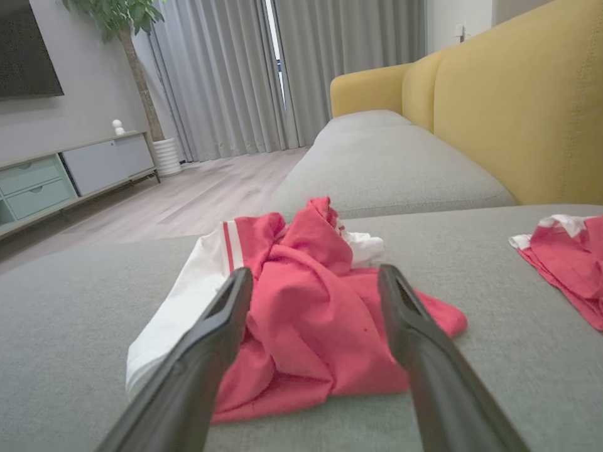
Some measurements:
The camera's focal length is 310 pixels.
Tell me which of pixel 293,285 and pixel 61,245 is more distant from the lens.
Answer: pixel 61,245
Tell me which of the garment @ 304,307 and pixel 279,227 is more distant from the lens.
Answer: pixel 279,227
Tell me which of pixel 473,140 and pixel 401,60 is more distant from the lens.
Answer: pixel 401,60
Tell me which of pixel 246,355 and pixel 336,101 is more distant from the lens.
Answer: pixel 336,101
